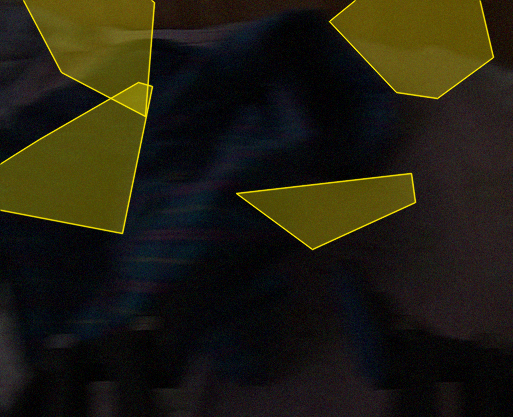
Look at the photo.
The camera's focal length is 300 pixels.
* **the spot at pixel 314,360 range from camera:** 20.5 cm
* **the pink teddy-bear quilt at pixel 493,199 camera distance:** 24.2 cm
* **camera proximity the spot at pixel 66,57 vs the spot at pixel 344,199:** The spot at pixel 344,199
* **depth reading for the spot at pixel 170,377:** 6.4 cm
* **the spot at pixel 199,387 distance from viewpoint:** 20.3 cm
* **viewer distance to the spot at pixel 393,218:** 25.5 cm
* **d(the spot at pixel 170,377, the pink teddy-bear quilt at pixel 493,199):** 33.3 cm
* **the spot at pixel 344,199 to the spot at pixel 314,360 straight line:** 15.0 cm
